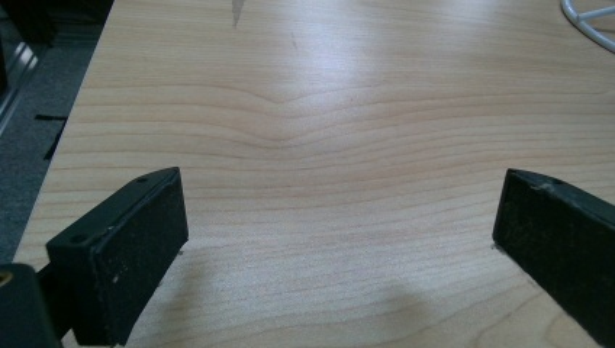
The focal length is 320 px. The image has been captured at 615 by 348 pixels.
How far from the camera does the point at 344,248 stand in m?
0.118

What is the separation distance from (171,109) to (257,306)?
97 mm

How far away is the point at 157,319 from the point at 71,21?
5.552 feet

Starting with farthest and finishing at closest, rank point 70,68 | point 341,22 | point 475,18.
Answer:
point 70,68 > point 475,18 > point 341,22

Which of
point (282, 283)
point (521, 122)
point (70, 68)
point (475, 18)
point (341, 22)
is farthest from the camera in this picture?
point (70, 68)

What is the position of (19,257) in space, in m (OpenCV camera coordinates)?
(-0.093, 0.027, 0.101)

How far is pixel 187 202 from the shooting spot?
0.395 ft

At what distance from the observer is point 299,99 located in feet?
0.526

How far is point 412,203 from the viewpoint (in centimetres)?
13.4

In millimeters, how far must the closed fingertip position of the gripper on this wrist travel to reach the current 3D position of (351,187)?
25

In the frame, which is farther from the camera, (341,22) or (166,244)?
(341,22)

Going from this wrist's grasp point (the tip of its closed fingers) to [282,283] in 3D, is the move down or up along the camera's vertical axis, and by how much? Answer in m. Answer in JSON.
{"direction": "down", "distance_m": 0.035}

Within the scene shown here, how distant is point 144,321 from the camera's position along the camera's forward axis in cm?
9.6

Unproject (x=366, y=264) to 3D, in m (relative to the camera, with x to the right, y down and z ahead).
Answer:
(0.022, 0.033, 0.116)

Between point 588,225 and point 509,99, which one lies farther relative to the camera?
point 509,99

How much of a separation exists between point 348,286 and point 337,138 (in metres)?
0.068

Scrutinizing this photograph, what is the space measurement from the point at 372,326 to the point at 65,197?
0.118m

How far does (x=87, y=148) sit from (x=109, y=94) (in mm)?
32

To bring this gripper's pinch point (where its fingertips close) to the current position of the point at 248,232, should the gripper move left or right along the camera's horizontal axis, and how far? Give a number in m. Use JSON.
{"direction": "left", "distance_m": 0.032}

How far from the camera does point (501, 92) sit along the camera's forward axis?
0.621ft

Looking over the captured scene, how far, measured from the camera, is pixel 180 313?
0.098m

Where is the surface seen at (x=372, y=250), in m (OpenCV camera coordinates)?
(0.024, 0.029, 0.119)

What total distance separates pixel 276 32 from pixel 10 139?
118.2 cm

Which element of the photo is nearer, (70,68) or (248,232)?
(248,232)

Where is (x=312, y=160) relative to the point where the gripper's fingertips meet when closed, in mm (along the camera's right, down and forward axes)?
(-8, -8, 28)

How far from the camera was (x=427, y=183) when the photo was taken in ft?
0.463

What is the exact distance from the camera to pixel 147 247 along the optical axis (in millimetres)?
70
